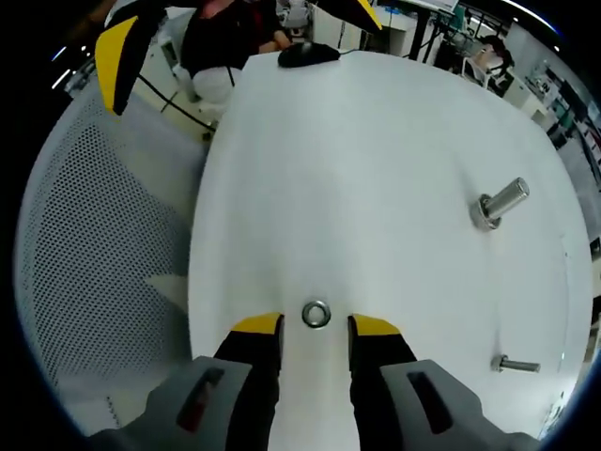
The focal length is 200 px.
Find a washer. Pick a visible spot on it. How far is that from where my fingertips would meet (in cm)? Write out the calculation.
Where the fingertips would meet: pixel (313, 321), depth ≈ 12.5 cm
Washer: pixel (316, 315), depth ≈ 12.3 cm
Ahead = object depth - fingertip depth = 12.3 - 12.5 = -0.2 cm
Right of the fingertips ≈ 0.2 cm
Down from the fingertips ≈ -0.6 cm
Distance = √(ahead² + right² + down²) = √((-0.2)² + 0.2² + (-0.6)²) = 0.7 cm
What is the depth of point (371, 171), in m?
0.16
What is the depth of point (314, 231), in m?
0.14
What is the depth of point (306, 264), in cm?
13.5
